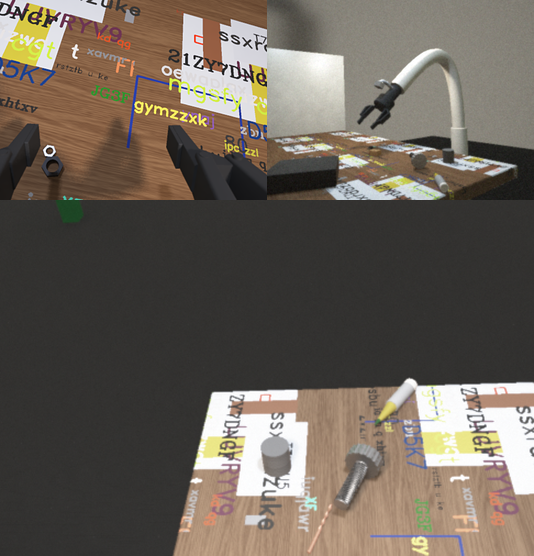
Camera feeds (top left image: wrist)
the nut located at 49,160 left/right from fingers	Left: 0.05 m.
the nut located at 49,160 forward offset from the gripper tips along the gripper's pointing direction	0.05 m.
